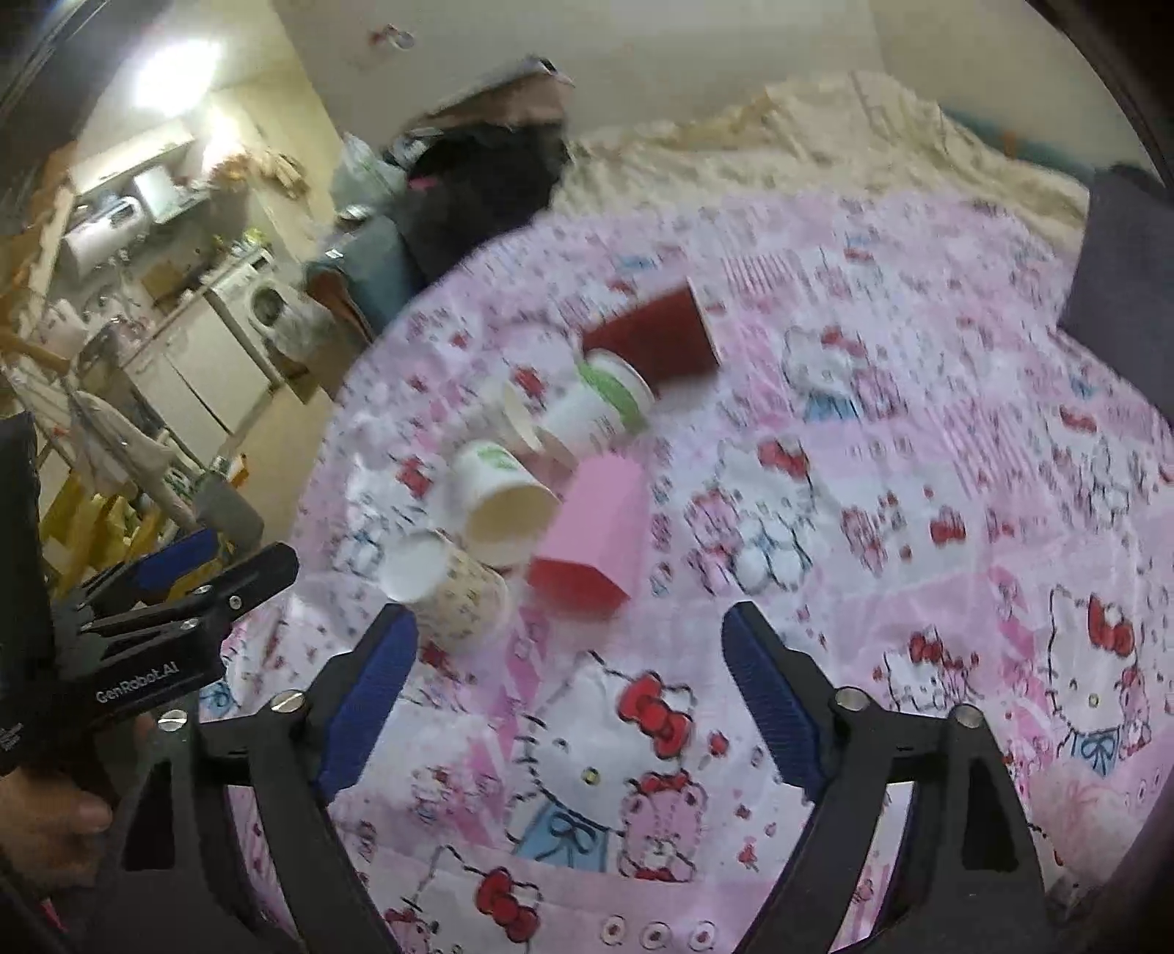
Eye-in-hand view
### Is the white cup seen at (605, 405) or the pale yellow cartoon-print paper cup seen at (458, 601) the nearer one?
That's the pale yellow cartoon-print paper cup.

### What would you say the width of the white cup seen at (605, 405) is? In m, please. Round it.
The white cup seen at (605, 405): about 0.06m.

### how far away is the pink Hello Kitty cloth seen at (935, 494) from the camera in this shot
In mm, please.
The pink Hello Kitty cloth seen at (935, 494) sits about 243mm away.

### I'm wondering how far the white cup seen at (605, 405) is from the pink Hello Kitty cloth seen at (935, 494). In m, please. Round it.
approx 0.26m

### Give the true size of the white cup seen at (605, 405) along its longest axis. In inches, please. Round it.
Probably 4in.

